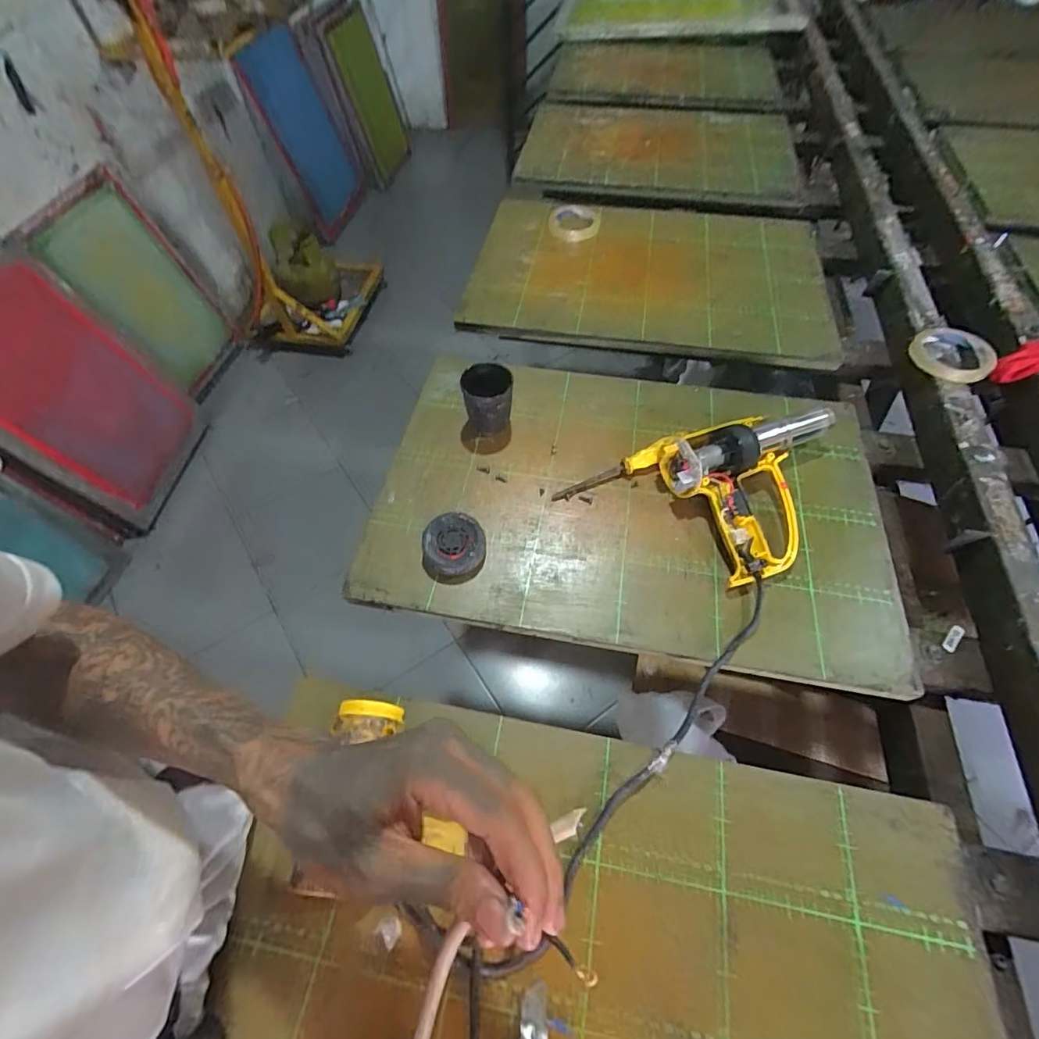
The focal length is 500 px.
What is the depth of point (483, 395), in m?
0.620
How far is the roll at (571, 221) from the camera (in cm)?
93.3
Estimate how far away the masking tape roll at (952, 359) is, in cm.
67.1
